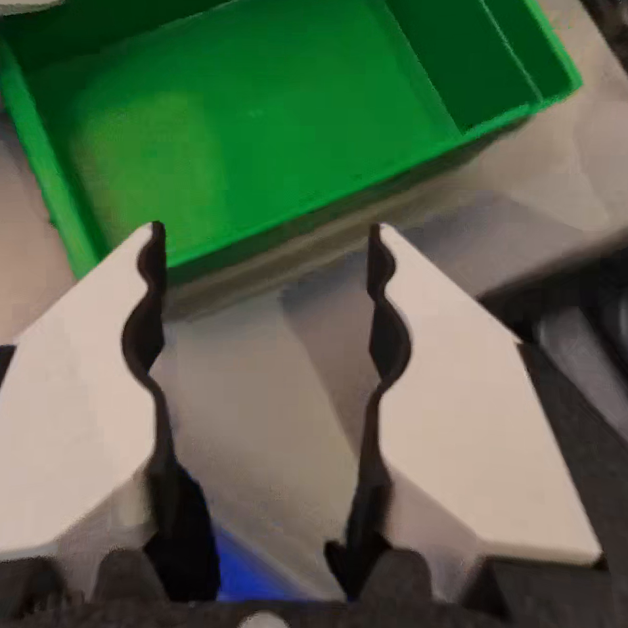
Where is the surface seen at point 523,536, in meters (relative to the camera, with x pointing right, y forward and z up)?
(0.024, 0.067, -0.026)

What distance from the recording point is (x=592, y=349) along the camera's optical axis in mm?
210

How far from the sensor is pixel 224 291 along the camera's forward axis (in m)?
0.348

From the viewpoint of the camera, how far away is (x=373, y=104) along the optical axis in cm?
38.5

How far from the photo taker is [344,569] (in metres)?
0.332

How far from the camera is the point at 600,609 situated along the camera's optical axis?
61 mm

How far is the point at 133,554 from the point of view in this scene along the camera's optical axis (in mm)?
61

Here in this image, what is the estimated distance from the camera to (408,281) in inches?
4.30

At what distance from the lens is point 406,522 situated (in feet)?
0.237

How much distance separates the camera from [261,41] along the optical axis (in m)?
0.379

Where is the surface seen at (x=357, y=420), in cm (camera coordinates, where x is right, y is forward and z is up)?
(2.6, 34.9, -6.7)

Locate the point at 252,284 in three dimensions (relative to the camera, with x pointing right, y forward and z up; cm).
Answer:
(-4.3, 35.1, 2.1)
